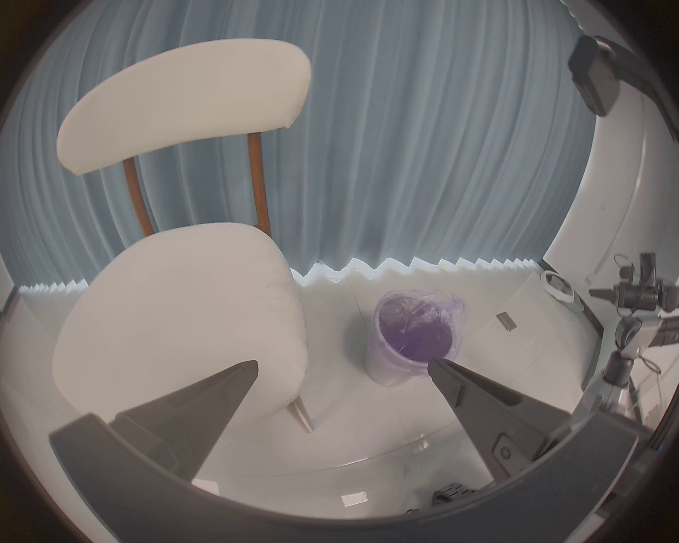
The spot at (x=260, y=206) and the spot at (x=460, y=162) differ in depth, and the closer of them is the spot at (x=260, y=206).
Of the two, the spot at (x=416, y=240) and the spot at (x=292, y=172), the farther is the spot at (x=416, y=240).
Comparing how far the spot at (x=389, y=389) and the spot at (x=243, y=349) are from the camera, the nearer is the spot at (x=243, y=349).
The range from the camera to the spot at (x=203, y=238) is 29.6 cm.
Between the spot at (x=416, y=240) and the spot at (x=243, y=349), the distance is 93.9 cm.
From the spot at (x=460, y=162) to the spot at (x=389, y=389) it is 99.8 cm.
